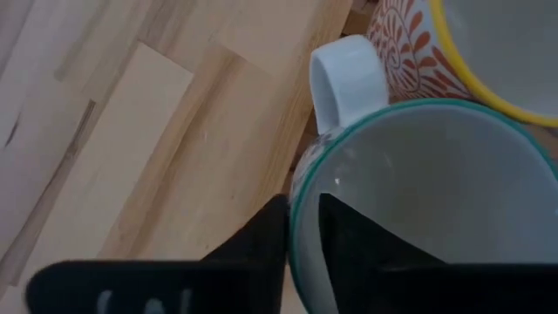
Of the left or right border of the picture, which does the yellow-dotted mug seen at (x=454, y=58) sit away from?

left

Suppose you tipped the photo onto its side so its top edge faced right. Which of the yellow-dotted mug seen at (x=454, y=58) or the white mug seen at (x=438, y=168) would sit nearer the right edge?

the yellow-dotted mug

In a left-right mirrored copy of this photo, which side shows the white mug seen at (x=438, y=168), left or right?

left

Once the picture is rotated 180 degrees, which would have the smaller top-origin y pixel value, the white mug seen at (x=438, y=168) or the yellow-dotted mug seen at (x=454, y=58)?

the white mug

